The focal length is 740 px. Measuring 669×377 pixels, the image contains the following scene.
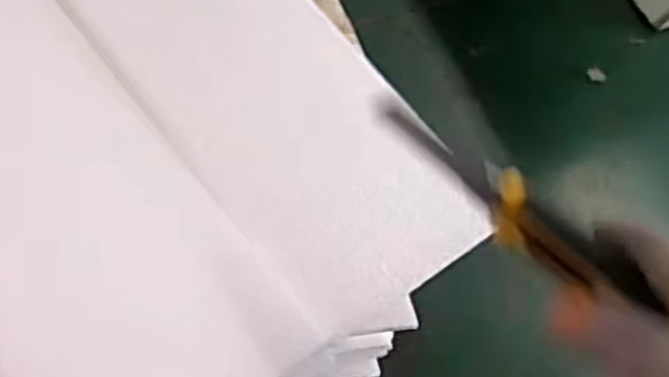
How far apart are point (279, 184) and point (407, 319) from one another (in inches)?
9.27

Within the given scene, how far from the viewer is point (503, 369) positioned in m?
1.462

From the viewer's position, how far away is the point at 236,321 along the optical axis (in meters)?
0.475

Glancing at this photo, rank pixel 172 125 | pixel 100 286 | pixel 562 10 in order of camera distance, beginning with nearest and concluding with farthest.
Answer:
pixel 100 286 → pixel 172 125 → pixel 562 10

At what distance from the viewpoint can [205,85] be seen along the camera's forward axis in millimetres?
548

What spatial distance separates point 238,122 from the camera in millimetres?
537

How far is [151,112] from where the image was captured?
20.92 inches

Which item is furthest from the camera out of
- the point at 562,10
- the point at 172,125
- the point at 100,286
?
the point at 562,10

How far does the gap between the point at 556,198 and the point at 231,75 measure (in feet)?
4.304

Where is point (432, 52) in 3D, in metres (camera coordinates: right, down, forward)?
(0.204, -0.308, 1.757)

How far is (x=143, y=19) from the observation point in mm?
560

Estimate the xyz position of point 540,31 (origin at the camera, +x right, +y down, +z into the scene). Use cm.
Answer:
(46.7, -37.8, 193.0)

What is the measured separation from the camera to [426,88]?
1.773 metres

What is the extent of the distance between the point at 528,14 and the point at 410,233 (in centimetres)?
151.0

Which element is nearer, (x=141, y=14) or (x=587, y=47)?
(x=141, y=14)

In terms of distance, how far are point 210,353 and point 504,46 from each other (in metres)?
1.603

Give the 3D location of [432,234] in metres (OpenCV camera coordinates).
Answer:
(0.061, 0.030, 0.529)

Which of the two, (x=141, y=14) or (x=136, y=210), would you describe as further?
(x=141, y=14)

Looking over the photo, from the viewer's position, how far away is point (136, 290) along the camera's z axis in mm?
468

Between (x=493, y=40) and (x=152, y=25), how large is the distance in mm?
1474

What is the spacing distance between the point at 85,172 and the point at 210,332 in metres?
0.146

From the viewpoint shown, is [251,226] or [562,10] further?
[562,10]

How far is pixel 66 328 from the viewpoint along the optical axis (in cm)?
44.3
